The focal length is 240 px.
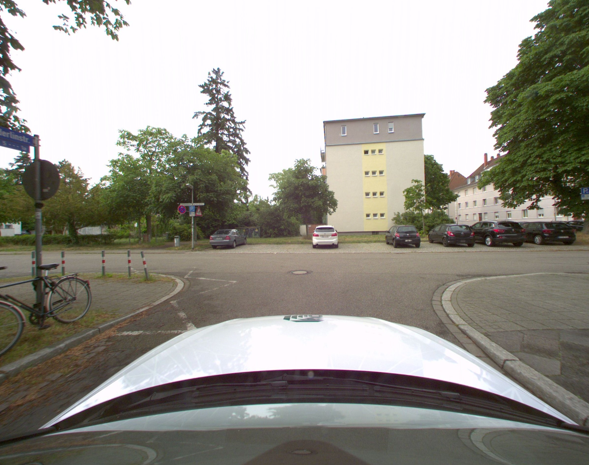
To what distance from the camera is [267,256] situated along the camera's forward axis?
11632 millimetres

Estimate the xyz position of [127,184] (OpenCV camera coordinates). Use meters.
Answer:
(-13.18, -3.80, 19.14)

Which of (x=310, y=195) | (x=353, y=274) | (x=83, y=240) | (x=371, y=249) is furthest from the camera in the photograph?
(x=83, y=240)

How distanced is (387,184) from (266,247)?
65.7 ft

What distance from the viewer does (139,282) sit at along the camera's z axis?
6.56 m

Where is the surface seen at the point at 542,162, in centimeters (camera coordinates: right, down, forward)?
(1673, -466, 1556)

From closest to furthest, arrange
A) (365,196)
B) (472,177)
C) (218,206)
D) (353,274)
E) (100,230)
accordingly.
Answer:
1. (353,274)
2. (218,206)
3. (365,196)
4. (100,230)
5. (472,177)

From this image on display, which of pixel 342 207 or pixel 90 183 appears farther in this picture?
pixel 342 207

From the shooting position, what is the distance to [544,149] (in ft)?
53.9

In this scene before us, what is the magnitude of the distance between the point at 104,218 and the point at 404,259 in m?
22.7

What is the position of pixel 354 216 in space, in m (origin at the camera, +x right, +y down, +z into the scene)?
(7.92, -2.03, 31.18)

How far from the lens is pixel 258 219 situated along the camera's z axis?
33.5 metres

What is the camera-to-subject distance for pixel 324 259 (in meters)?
10.2

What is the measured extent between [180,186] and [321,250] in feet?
40.1

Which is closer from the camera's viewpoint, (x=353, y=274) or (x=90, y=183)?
(x=353, y=274)

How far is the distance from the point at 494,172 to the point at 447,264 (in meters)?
15.9

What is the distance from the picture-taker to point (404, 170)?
98.5 ft

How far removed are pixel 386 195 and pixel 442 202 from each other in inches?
383

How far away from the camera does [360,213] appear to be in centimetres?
3104

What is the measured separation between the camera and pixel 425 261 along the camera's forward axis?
8978 mm

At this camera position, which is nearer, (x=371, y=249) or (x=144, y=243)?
(x=371, y=249)

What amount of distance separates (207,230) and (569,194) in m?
33.4

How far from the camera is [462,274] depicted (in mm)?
6654
